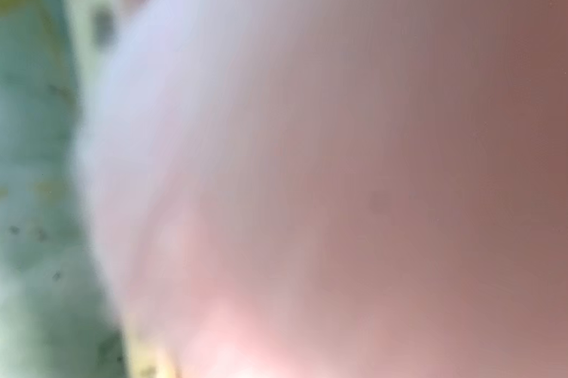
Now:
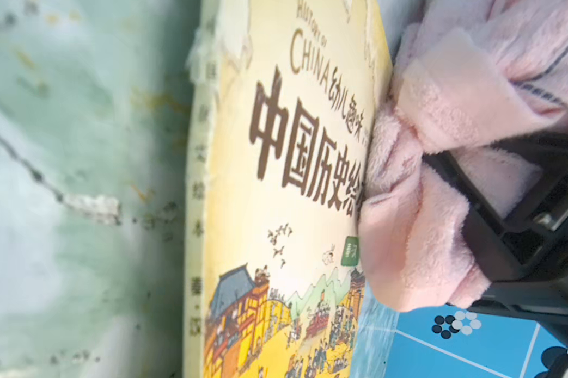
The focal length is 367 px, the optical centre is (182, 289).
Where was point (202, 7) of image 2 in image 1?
moved
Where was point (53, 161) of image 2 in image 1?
moved
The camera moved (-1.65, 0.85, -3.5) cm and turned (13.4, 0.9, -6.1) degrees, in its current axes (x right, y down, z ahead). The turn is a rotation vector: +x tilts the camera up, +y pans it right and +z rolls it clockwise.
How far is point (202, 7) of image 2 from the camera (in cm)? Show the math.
Match in image 1: it moved, so can't triangulate
Depth ~ 6.0 cm
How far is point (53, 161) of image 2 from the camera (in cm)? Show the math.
Match in image 1: it moved, so can't triangulate
Depth ~ 4.9 cm
